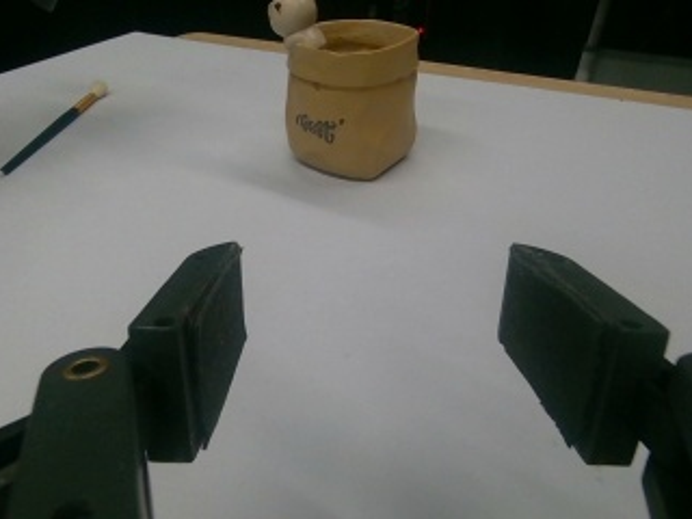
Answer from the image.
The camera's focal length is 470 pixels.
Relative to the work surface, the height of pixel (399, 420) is 0 cm.
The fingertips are 7 cm off the work surface.
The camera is 15 cm above the work surface.
